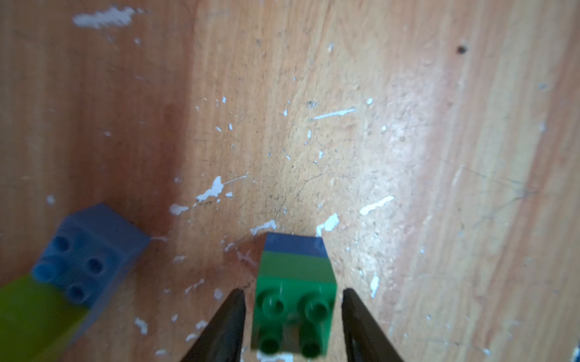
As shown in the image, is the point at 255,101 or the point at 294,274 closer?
the point at 294,274

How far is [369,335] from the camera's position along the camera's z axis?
0.225 feet

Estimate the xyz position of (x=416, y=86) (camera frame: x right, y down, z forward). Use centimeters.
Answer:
(6.2, -4.3, 10.6)

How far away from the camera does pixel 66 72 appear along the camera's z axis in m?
0.10

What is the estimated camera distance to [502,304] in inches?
5.10

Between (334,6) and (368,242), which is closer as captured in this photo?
(334,6)

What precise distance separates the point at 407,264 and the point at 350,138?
7.4 cm

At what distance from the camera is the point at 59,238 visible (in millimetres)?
99

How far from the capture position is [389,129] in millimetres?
109

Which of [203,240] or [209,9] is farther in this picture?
[203,240]

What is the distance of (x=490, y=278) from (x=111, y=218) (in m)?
0.21

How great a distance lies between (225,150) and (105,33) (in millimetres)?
73

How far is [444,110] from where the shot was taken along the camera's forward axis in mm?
108

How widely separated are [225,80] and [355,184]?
3.18 inches

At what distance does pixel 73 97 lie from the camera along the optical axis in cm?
10.5

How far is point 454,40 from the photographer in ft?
0.34

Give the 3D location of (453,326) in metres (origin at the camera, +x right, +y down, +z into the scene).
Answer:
(0.098, 0.081, 0.132)

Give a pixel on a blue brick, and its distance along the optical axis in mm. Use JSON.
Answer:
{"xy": [90, 254], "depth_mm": 99}
